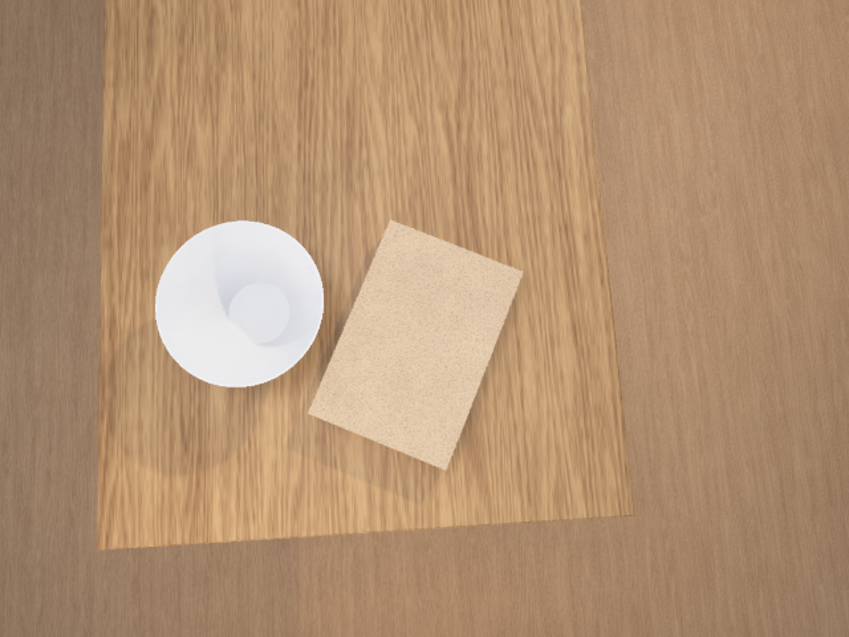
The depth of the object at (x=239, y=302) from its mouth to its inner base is 2.8 inches.
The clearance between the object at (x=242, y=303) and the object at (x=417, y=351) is 1.4 inches.
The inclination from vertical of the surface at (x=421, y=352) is 90 deg.
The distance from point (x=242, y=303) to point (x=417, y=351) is 8.0 inches.
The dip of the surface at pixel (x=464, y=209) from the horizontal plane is 0 deg.
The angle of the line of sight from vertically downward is 8 deg.
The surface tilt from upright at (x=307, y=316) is 34 deg.
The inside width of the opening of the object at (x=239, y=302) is 6.4 inches.
